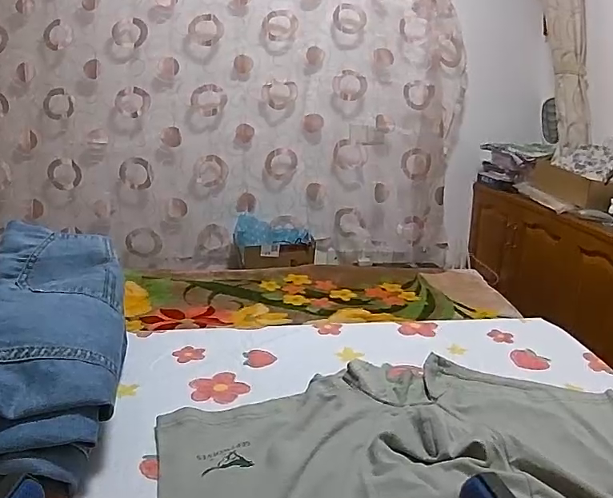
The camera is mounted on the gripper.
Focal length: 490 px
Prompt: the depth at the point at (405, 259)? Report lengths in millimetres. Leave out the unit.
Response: 2245

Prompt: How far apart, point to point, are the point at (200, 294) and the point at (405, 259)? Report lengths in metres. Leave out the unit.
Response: 1.189

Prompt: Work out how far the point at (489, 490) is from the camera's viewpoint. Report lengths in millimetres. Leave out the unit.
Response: 94

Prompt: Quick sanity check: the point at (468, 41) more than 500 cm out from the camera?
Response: no

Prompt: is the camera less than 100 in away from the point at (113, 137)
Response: yes

